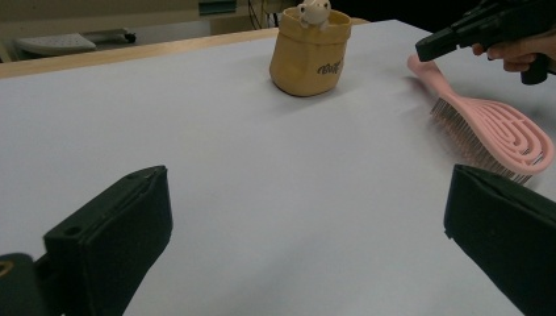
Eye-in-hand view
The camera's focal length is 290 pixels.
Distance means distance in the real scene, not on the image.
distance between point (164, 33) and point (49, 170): 2131 mm
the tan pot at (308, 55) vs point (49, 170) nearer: point (49, 170)
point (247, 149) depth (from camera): 243 mm
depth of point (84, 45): 1567 mm
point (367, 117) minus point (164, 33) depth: -1719 mm
